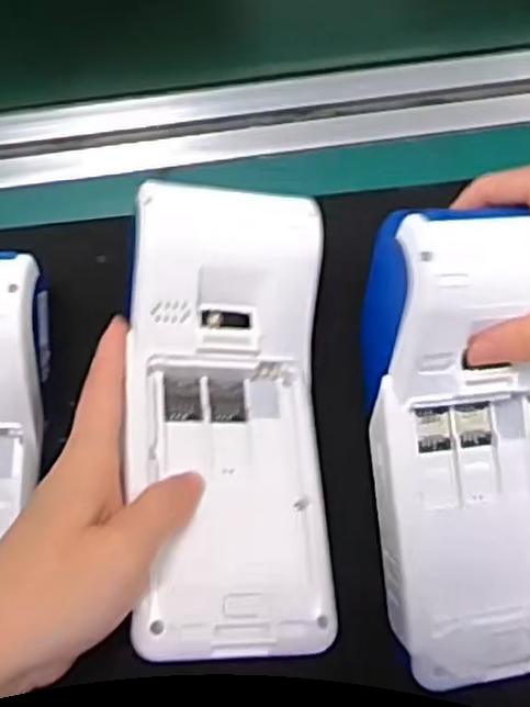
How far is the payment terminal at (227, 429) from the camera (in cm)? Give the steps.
Opposite edges: (215, 189), (233, 657)
True size ≈ 19.0 cm
Size in pixels = sqrt((233 - 215)^2 + (657 - 189)^2) = 468 px
Focal length ≈ 800 px
Distance = focal length * true size / size in pixels = 800 * 19.0 / 468 = 32.5 cm
